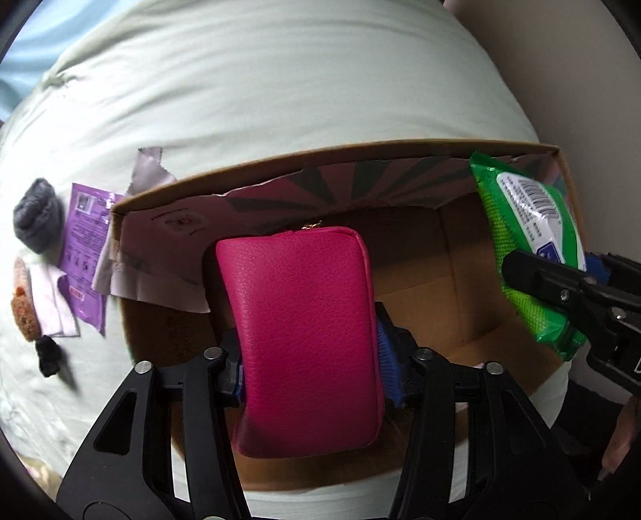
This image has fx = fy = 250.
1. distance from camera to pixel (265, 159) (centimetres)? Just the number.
10.0
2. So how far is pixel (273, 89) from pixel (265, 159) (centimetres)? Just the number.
16.5
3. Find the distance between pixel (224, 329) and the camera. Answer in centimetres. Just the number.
17.6
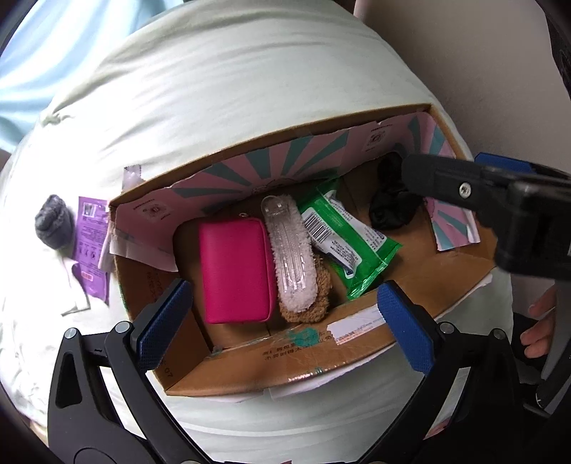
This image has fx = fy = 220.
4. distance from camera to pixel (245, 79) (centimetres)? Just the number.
27.9
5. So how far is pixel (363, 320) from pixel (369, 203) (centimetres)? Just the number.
12.9
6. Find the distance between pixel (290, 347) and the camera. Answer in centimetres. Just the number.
16.3
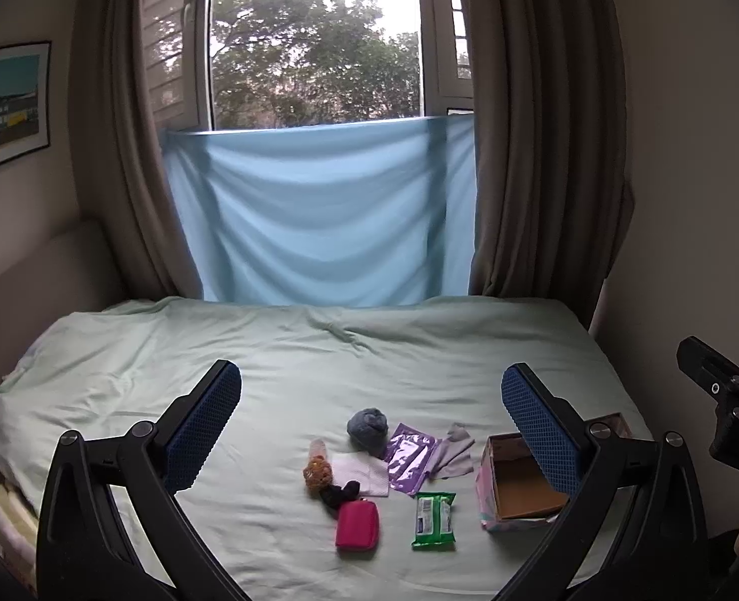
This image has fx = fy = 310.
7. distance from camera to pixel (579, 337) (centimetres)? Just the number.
80.6
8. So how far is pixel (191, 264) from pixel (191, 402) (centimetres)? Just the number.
134.0
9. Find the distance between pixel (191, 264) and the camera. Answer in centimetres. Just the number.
119.8
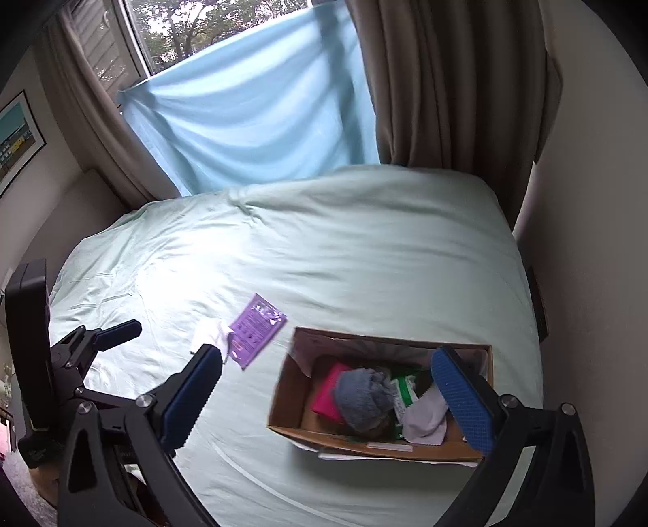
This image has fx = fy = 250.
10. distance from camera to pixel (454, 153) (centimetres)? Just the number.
66.9
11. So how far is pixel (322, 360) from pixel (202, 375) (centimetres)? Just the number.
37.3
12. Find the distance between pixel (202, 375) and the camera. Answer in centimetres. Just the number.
9.3
